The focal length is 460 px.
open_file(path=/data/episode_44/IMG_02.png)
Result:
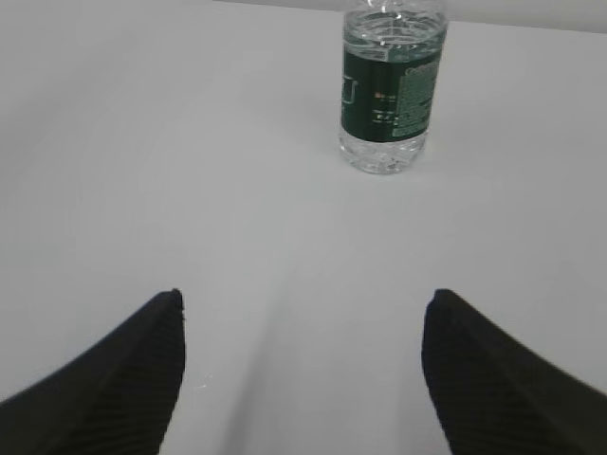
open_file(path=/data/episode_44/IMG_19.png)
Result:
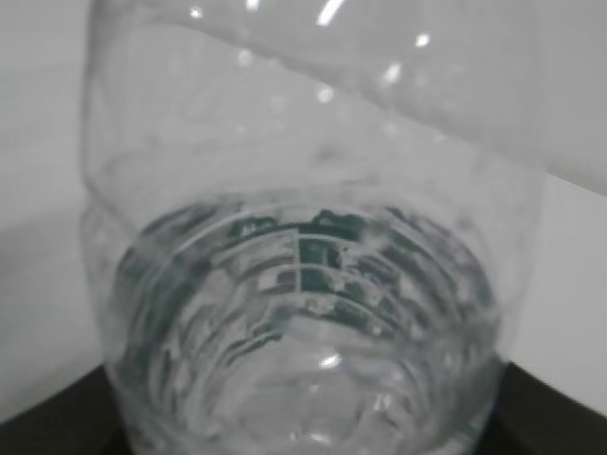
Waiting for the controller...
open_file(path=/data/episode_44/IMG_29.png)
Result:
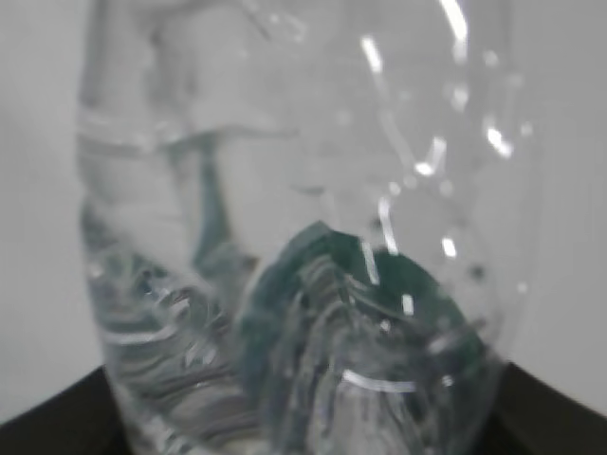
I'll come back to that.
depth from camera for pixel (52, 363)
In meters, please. 0.264 m.
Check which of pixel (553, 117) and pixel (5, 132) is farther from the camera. Pixel (553, 117).
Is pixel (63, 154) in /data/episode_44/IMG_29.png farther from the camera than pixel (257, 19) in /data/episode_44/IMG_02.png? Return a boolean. False
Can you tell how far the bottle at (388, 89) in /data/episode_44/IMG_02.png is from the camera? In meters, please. 0.270 m.
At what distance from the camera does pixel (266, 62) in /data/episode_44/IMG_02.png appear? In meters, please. 0.442 m.
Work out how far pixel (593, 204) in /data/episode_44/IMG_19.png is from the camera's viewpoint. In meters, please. 0.394 m.
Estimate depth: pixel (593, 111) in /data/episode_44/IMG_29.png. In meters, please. 0.300 m.
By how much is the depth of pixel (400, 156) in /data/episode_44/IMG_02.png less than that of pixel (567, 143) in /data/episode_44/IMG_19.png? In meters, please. 0.114 m.
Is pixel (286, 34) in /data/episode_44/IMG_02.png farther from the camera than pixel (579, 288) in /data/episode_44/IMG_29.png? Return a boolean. True
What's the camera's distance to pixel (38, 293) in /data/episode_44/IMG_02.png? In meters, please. 0.243 m.
